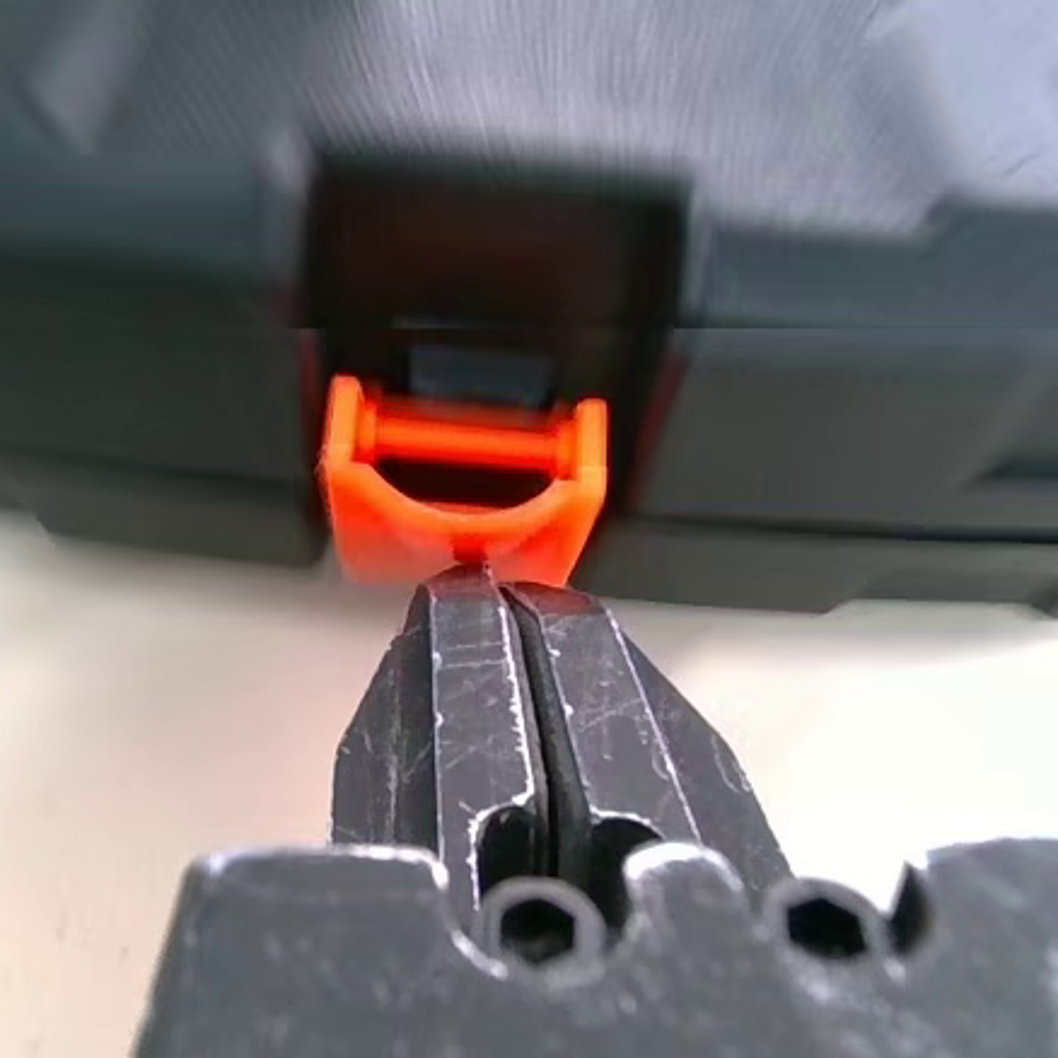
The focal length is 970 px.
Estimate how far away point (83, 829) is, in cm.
11.8
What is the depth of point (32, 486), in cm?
11.9
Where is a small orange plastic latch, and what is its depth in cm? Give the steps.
Pixel: (397, 537)
Edges: (321, 474), (602, 503)
Apparent span = √((602 − 321)² + (503 − 474)²) = 282 px
Actual span ≈ 2.6 cm
Depth = focal length × actual span ÷ apparent span = 970 × 2.6 ÷ 282 = 8.9 cm
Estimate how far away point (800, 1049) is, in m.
0.044
